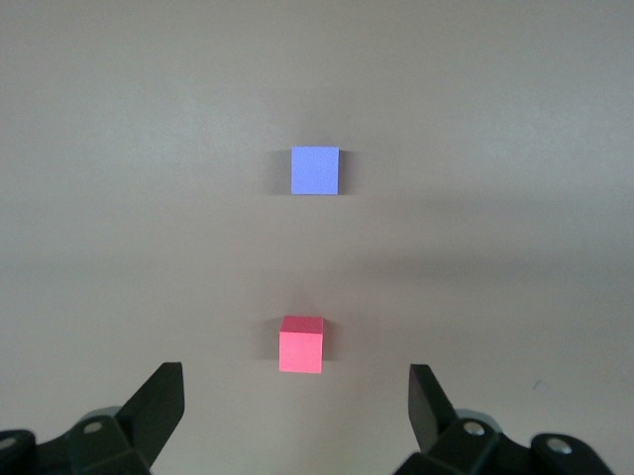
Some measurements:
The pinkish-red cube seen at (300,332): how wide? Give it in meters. It measures about 0.059 m.
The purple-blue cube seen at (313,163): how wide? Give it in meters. It measures about 0.059 m.
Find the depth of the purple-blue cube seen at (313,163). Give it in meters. The camera is 0.494 m from the purple-blue cube seen at (313,163).
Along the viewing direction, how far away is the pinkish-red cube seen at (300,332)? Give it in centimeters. About 54.9 cm.
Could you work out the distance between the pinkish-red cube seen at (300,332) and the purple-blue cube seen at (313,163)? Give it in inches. Around 9.3 in, point to point.
